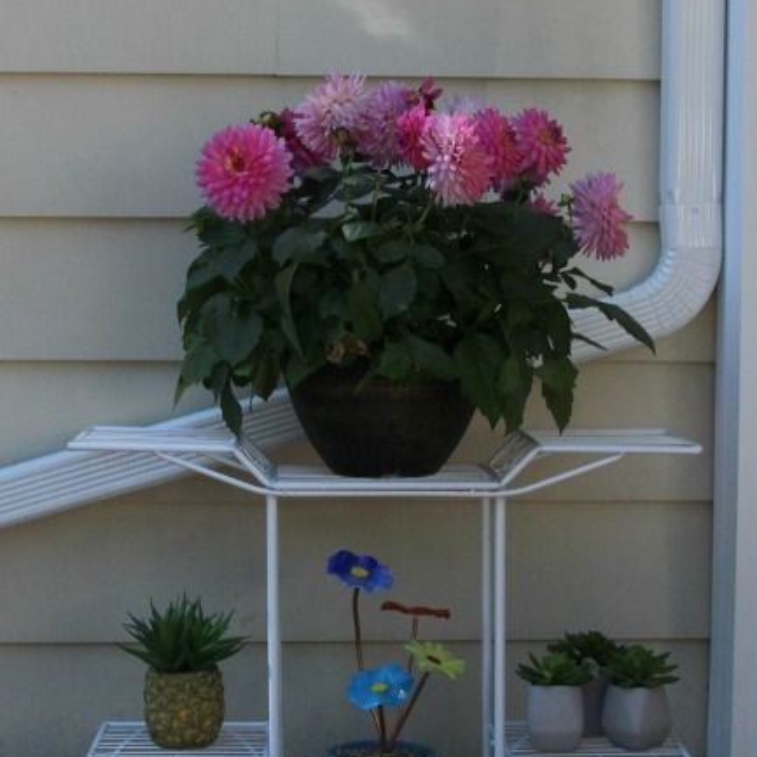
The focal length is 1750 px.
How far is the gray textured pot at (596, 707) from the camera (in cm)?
323.2
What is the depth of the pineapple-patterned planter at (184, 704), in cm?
315.0
